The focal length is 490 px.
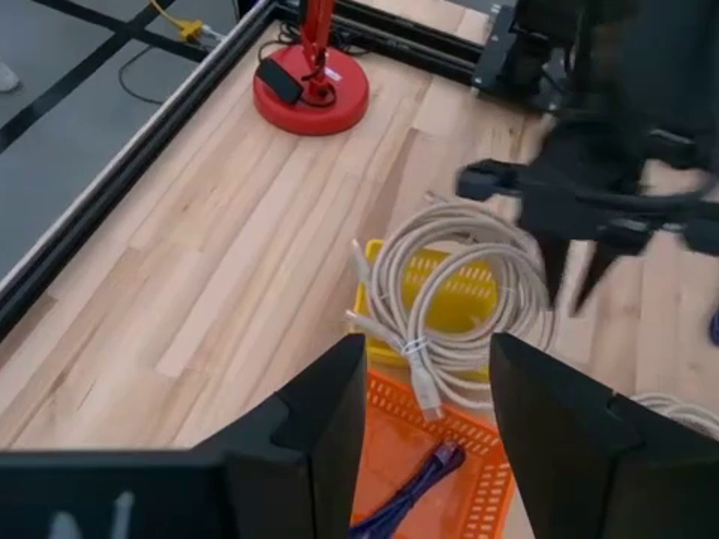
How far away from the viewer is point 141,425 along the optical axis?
0.42 m

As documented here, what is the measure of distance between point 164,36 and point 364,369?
2.33 m

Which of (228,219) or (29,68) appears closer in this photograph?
(228,219)

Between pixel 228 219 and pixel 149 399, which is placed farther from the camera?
pixel 228 219

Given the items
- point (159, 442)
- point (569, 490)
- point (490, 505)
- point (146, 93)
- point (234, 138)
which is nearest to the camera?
point (569, 490)

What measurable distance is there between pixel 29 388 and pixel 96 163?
144.6 centimetres

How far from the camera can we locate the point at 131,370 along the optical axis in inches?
17.39

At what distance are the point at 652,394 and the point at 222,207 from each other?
0.49 metres

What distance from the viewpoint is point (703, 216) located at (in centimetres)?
25.8

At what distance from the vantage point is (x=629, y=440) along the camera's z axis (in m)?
0.06

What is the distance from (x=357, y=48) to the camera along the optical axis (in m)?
0.70

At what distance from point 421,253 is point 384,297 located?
8.4 centimetres

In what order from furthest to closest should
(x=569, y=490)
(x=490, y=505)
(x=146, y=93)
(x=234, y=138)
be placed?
(x=146, y=93) > (x=234, y=138) > (x=490, y=505) > (x=569, y=490)

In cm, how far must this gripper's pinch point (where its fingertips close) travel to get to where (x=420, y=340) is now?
28.3

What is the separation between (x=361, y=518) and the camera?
38.9 cm

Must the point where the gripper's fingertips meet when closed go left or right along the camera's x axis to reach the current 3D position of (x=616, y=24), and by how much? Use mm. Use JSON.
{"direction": "right", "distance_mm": 99}

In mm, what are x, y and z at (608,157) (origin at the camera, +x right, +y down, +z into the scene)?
(142, -63, 267)

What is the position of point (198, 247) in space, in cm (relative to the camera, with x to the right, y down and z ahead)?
(-16.6, -2.2, 51.3)

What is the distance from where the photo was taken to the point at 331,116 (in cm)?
59.8

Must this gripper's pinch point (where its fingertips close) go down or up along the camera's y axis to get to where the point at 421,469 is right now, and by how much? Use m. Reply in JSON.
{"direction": "down", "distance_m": 0.142}

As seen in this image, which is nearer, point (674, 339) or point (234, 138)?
point (674, 339)

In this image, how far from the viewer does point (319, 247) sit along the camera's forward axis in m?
0.53

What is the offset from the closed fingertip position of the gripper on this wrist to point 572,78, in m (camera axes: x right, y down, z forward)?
(0.115, -0.138, 0.182)

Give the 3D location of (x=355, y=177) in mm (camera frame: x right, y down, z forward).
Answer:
(-4, -110, 582)

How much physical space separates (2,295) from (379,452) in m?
0.37

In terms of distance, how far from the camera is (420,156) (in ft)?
2.00

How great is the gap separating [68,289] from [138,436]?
0.16 meters
